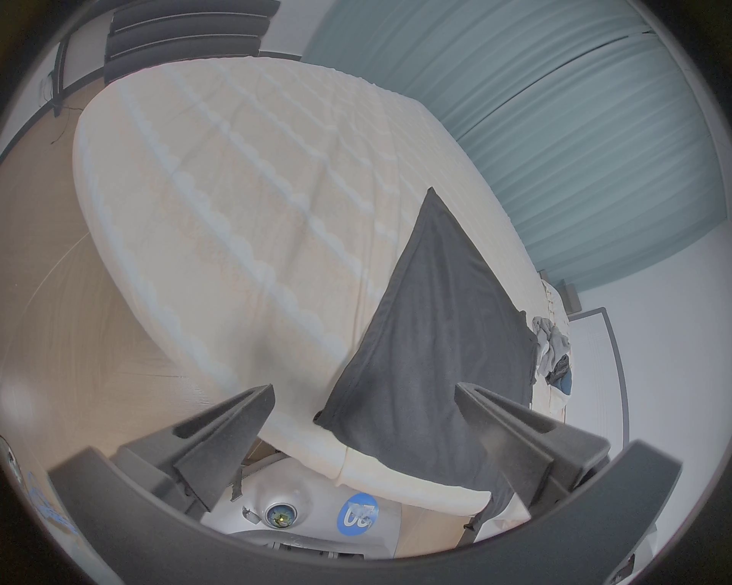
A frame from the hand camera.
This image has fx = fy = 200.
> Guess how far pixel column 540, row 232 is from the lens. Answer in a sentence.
Its depth is about 1231 millimeters.
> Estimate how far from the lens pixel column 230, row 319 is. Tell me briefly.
123 millimeters, roughly.
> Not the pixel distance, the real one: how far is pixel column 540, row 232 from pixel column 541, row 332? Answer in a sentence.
That's roughly 1171 millimeters.
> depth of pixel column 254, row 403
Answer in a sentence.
Pixel column 254, row 403 sits about 72 millimeters away.
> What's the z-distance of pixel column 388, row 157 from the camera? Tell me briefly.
Maybe 315 millimeters.
